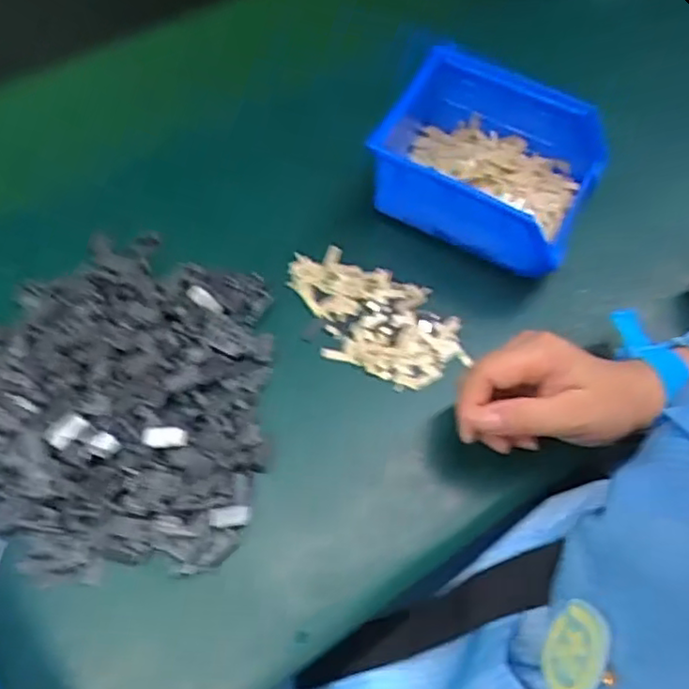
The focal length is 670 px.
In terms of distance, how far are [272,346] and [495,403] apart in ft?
0.478

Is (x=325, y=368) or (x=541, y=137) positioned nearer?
(x=325, y=368)

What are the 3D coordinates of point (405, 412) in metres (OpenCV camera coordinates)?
(0.038, 0.042, 0.419)

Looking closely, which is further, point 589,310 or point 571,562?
point 589,310

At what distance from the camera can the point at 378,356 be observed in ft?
1.423

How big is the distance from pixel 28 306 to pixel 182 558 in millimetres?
188

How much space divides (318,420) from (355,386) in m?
0.032

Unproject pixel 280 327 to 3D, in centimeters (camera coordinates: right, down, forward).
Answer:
(-4.1, -1.1, 43.5)

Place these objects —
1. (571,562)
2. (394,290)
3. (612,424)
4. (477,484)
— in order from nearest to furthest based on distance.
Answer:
1. (571,562)
2. (612,424)
3. (477,484)
4. (394,290)

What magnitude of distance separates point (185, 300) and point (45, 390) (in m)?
0.100

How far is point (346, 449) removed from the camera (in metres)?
0.410

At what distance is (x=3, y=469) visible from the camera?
1.223 ft

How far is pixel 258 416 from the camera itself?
407 mm

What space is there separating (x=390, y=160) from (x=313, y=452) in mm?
187

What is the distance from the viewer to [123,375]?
40.2 cm

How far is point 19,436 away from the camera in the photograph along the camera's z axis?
379 mm

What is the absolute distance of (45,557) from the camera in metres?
0.367

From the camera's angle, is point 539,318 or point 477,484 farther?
point 539,318

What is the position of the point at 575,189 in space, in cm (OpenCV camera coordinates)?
(16.4, -11.0, 47.9)

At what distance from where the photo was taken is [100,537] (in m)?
0.371

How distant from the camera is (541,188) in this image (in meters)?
0.473

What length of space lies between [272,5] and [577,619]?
619mm

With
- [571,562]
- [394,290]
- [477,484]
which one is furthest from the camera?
[394,290]
